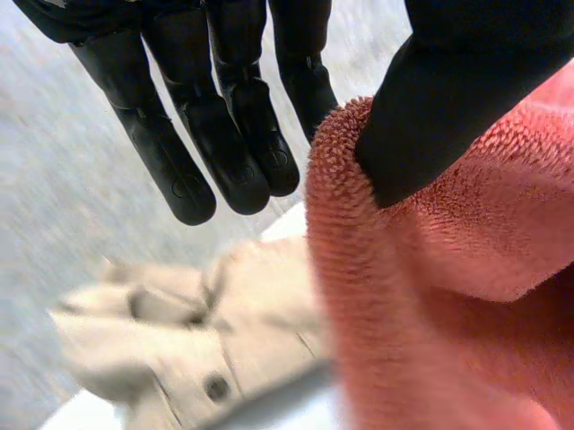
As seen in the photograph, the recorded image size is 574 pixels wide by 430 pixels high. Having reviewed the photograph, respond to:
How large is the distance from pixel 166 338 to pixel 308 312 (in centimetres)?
12.9

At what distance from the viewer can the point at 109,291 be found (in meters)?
0.372

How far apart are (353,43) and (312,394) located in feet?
2.300

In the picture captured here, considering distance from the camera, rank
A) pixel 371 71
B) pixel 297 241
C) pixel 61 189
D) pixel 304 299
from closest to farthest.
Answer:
pixel 304 299, pixel 297 241, pixel 61 189, pixel 371 71

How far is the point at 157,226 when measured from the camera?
1.971 feet

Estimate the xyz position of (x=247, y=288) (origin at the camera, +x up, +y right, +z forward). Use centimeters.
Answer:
(-7.8, -4.5, 39.2)

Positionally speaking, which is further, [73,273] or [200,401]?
[73,273]

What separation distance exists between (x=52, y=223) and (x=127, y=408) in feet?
1.028

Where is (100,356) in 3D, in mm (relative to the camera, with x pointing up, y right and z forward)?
(-131, -176, 329)

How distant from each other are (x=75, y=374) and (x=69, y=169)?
324 millimetres

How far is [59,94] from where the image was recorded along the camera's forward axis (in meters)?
0.524

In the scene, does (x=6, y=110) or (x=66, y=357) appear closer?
(x=66, y=357)

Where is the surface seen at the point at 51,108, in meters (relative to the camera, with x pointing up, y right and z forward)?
(0.164, -0.353, 0.521)

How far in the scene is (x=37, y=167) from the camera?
519mm

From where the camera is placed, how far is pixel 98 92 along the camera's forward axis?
546mm

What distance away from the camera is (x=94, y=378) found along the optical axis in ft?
1.096

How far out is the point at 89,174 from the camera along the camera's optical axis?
54.9 cm

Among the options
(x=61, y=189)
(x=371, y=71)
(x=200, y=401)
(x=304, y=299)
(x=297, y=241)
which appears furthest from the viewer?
(x=371, y=71)

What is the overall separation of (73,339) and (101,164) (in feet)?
1.008

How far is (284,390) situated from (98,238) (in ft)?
1.401

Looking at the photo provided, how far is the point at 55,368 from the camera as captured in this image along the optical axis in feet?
1.801

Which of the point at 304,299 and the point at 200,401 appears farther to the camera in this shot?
the point at 304,299

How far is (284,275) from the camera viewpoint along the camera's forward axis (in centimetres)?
38.2
